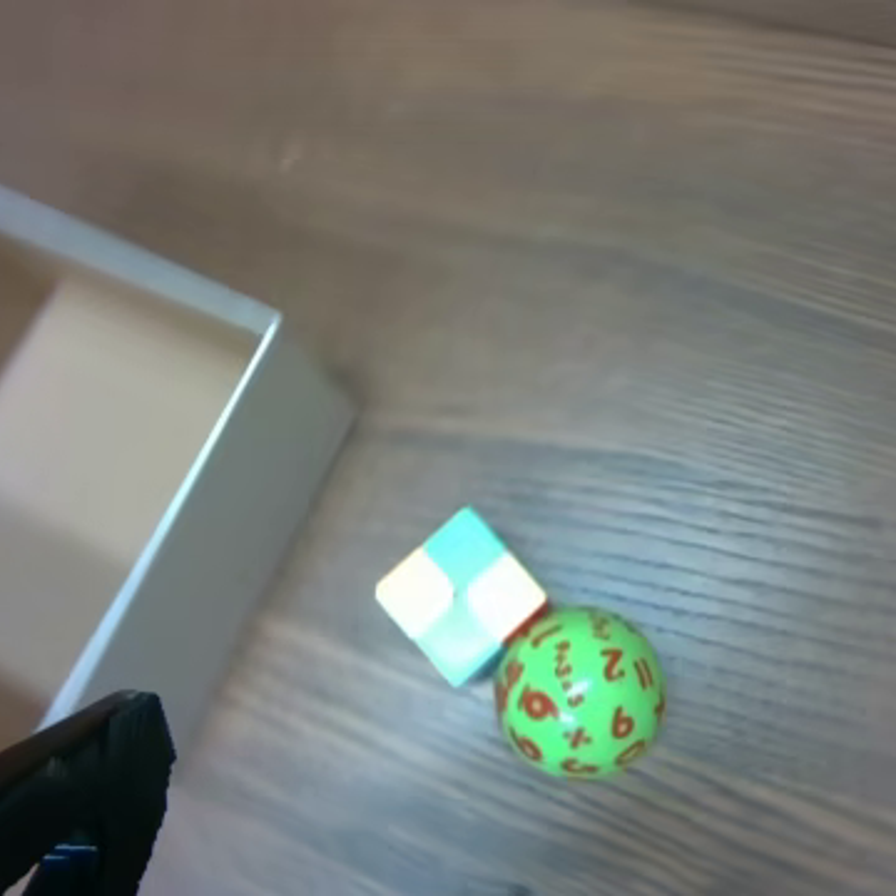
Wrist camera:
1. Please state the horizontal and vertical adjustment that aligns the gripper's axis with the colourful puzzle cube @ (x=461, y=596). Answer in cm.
3.2 left; 11.5 down
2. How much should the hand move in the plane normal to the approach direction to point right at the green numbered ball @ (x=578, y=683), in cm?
1.3 right; 12.7 down
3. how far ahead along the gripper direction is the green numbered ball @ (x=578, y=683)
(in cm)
15.7
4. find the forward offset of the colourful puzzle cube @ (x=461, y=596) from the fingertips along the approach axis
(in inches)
7.6
